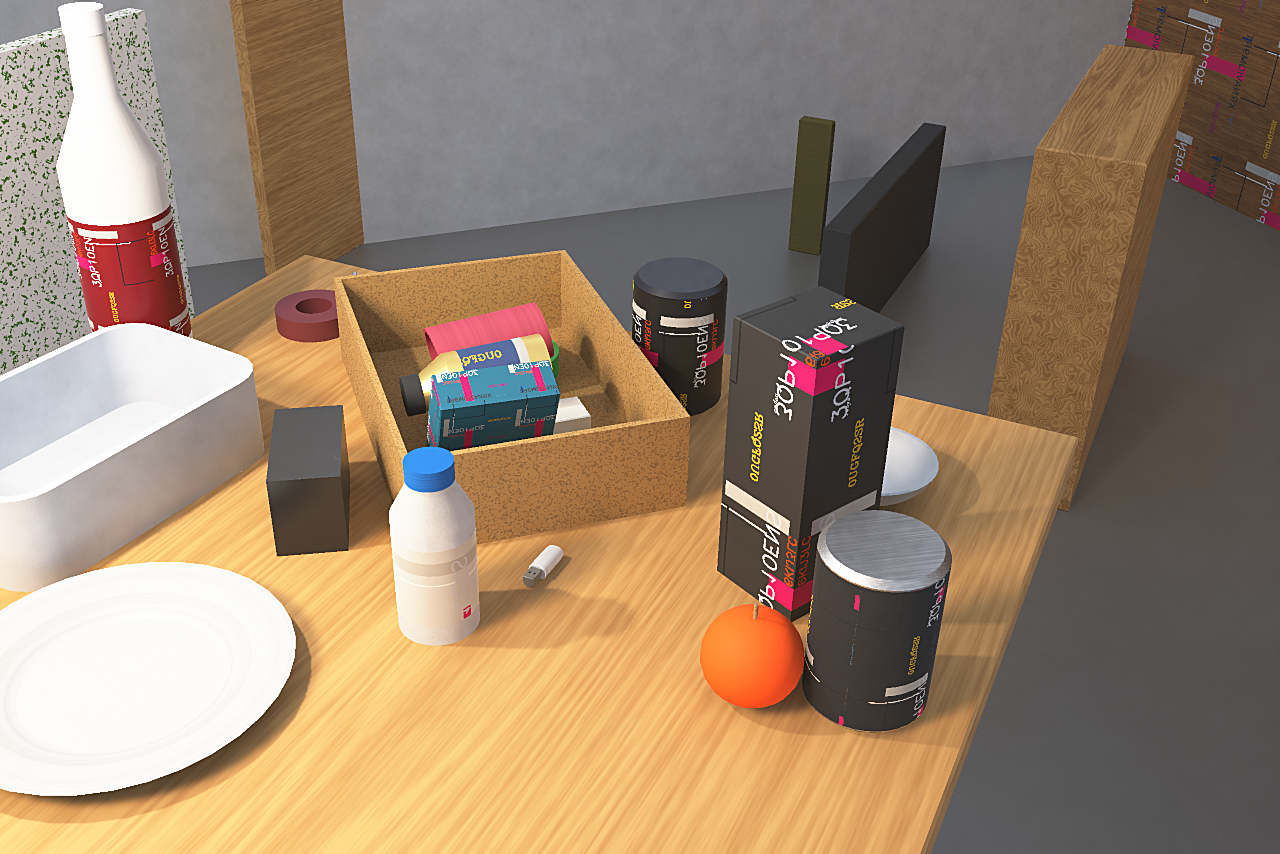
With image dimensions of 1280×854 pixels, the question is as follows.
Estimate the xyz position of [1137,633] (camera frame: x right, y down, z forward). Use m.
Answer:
(0.868, 0.360, 2.322)

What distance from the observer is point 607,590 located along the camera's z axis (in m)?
0.874

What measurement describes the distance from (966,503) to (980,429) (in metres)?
0.111

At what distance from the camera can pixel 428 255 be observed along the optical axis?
3.640 m

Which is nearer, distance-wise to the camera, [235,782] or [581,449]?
[235,782]

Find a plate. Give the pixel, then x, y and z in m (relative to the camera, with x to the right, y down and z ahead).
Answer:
(134, 674), at (-0.299, 0.147, 0.788)

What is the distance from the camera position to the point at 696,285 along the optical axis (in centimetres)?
102.3

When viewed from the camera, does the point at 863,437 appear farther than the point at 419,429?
No

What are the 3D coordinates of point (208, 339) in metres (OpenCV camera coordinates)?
(-0.378, -0.077, 1.165)

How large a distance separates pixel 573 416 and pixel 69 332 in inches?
23.38

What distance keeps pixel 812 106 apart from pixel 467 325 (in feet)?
10.485

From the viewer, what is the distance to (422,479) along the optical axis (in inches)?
30.42

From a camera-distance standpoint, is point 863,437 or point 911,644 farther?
point 863,437

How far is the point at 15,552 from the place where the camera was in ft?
2.765

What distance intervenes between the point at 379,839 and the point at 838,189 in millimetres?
3659

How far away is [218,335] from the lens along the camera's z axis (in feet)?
3.844

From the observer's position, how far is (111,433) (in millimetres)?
1022

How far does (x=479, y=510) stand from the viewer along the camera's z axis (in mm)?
901
